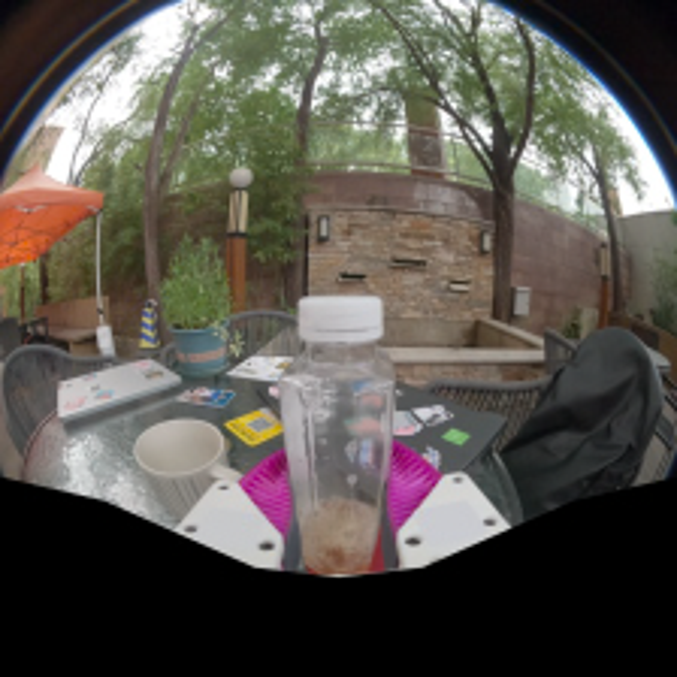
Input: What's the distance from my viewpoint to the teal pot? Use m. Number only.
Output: 0.58
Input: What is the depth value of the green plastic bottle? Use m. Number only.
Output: not visible
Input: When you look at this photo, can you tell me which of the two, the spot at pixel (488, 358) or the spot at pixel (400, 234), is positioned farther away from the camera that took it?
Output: spot at pixel (400, 234)
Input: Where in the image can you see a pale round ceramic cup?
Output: (179, 460)
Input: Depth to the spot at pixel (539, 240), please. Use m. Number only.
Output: 3.06
